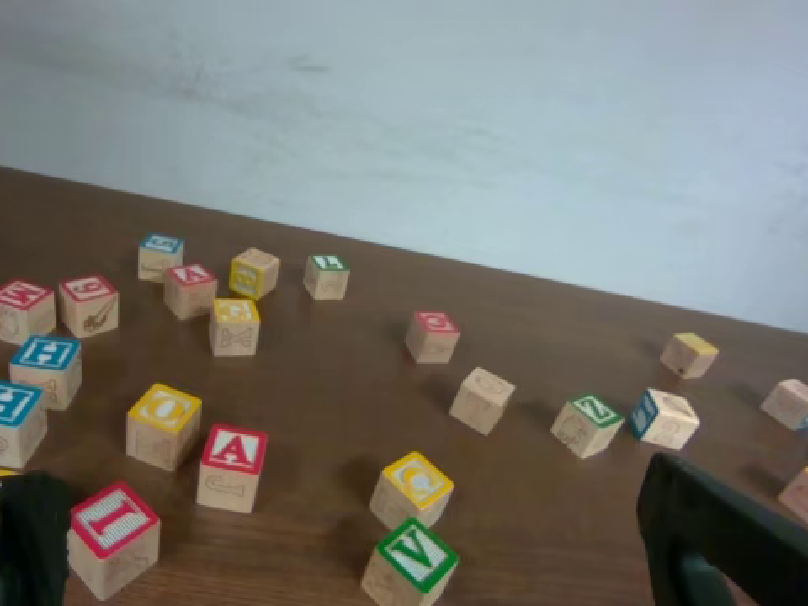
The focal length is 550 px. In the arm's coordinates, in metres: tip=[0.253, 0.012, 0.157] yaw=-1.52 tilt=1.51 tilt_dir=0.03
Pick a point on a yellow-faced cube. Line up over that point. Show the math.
Yellow-faced cube: at (413, 490)
Going straight down, the gripper lands: below the picture
Error right in the picture ≈ 0.072 m
Error up in the picture ≈ 0.135 m
Picture right, in the arm's axes = (cos(yaw), sin(yaw)) = (cos(-1.52), sin(-1.52)) = (0.051, -0.999)
Picture up, in the arm's axes = (-sin(yaw), cos(yaw)) = (0.999, 0.051)
Move = error right × picture right + error up × picture up = 0.072 × (0.051, -0.999) + 0.135 × (0.999, 0.051) = (0.139, -0.065) m
Target = tip + move = (0.253, 0.012) + (0.139, -0.065) = (0.392, -0.053) m
Length of the move = √(0.139² + (-0.065)²) = 0.153 m
Lined up before moving (within 0.02 m)? 0.153 ≥ 0.02, so no
